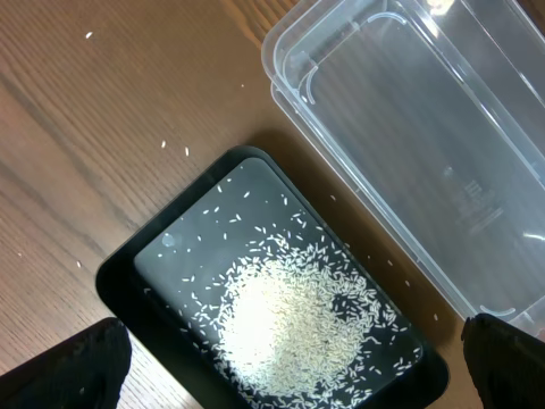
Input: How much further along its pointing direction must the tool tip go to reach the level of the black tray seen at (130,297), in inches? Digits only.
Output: 7.7
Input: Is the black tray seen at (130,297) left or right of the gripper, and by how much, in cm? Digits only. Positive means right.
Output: -15.0
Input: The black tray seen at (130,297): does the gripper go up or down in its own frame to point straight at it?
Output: down
